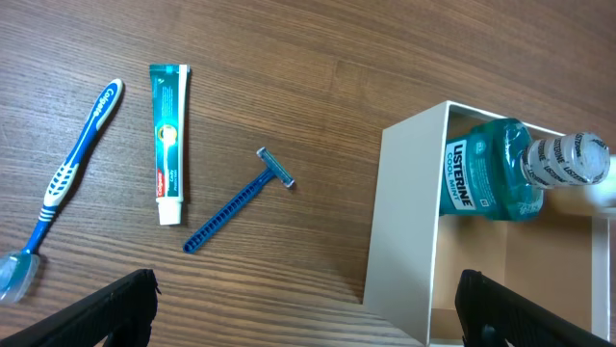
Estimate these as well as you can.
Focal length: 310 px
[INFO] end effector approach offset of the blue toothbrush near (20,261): 10.6cm
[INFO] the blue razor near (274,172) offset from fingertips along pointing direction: 19.1cm
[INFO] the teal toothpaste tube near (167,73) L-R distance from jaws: left: 12.6cm
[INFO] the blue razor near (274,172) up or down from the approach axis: down
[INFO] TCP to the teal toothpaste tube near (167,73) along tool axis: 21.8cm
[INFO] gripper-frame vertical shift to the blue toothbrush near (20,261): down: 8.7cm
